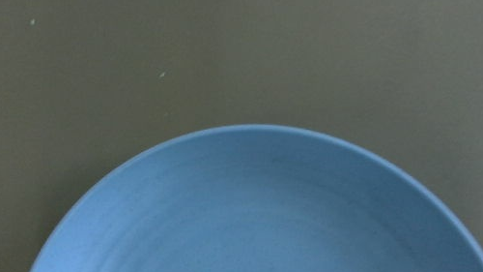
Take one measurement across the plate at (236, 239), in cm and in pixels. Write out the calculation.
Physical size ≈ 18.8 cm
Edges: (43, 247), (478, 247)
Size in the image = 478 − 43 = 435 px
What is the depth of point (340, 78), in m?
0.23
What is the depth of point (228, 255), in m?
0.22
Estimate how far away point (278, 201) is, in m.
0.22
